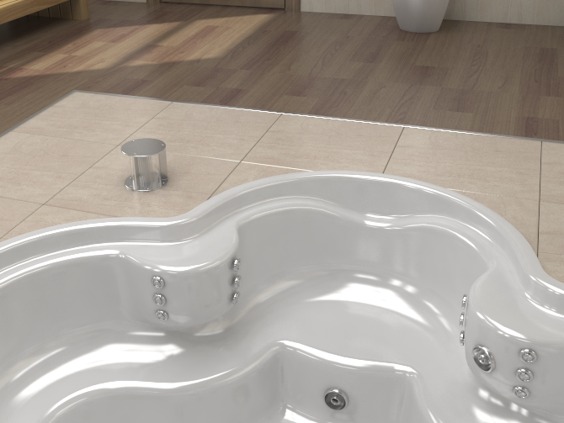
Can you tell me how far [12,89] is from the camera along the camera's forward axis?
338 cm

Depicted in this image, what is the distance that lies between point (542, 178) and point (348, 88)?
1.08 metres

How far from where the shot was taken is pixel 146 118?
9.98ft

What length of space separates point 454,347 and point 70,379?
1.17 metres

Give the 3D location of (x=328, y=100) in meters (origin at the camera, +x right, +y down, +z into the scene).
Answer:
(0.20, -0.48, 3.22)

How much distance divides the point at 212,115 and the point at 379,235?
94 centimetres

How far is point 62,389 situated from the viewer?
7.21 ft

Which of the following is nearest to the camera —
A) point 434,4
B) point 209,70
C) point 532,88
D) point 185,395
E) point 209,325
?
point 185,395

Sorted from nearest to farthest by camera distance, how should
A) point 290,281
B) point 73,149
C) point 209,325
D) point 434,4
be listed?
1. point 209,325
2. point 290,281
3. point 73,149
4. point 434,4

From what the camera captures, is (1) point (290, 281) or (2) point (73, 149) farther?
(2) point (73, 149)

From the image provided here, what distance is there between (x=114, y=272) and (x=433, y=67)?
6.64 ft

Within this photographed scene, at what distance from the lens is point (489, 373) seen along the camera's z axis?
6.56ft

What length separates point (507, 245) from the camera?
2184 mm

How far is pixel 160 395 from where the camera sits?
2219mm

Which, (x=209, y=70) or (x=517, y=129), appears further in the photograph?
(x=209, y=70)

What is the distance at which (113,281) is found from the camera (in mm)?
2266

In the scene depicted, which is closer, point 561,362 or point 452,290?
point 561,362

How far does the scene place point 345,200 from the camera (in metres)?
2.57

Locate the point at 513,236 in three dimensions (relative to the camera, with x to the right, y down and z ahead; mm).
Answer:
(651, 70, 2173)

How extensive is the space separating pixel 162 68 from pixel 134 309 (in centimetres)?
168

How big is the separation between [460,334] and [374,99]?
1.21 meters

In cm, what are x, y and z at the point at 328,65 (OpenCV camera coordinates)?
(23, -72, 365)

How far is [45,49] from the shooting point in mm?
3961
